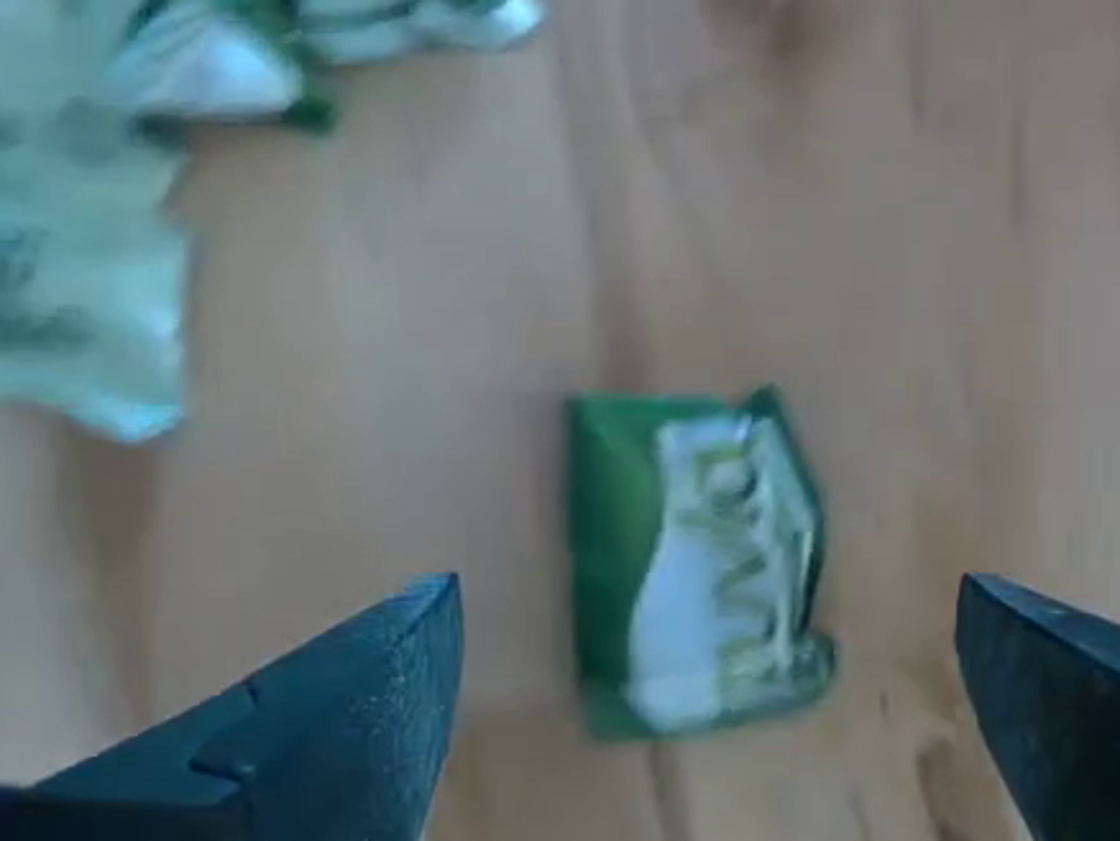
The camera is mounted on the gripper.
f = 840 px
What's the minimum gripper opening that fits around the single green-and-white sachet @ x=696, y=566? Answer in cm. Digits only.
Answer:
3.6
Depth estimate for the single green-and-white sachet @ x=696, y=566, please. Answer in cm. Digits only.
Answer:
11.5
